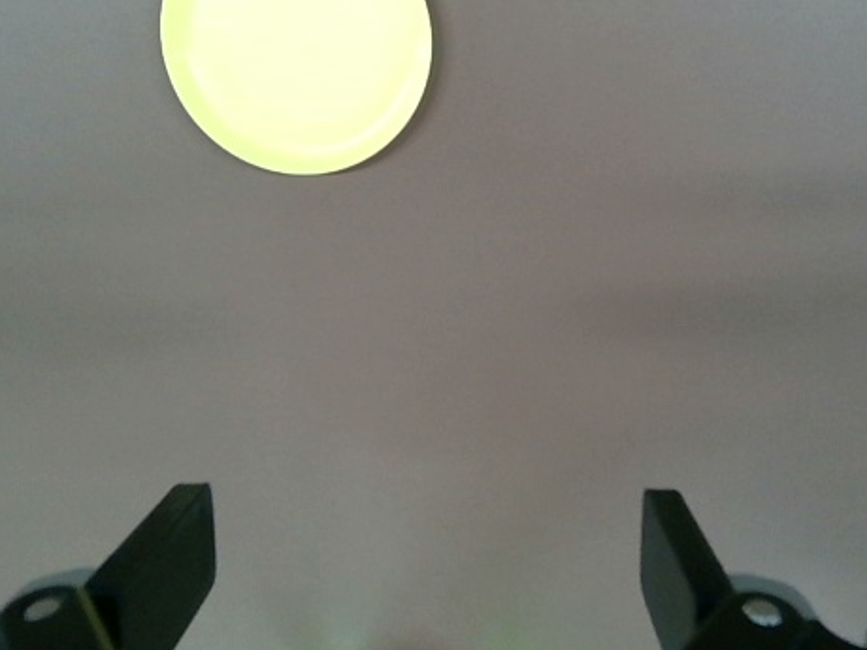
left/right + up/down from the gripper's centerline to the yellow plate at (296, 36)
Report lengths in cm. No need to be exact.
left: 12 cm, up: 16 cm
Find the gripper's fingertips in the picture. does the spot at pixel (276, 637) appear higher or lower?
lower
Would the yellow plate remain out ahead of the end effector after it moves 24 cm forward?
yep
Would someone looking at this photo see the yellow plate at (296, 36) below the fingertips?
nope
